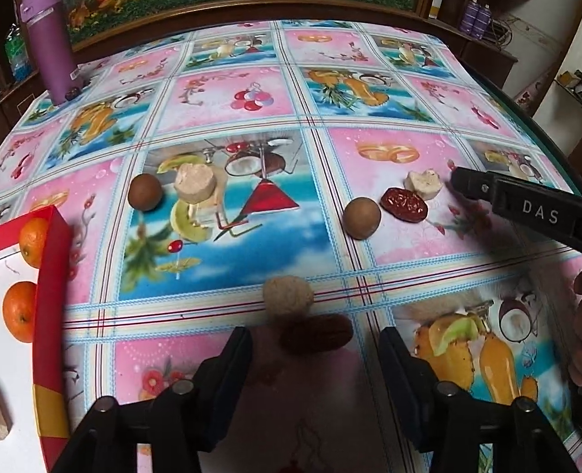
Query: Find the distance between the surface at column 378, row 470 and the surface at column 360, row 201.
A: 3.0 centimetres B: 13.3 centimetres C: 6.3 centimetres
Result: B
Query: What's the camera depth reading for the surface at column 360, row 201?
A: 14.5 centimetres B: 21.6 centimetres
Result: A
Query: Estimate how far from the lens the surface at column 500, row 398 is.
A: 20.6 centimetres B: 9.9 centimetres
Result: B
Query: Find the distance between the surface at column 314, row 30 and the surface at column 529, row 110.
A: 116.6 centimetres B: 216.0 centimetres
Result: A
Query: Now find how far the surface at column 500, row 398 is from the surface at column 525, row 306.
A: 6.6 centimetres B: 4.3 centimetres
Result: A
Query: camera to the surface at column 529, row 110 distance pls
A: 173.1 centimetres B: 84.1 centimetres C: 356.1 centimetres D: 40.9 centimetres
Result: B
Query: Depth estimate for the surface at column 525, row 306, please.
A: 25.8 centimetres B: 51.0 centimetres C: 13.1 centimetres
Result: C
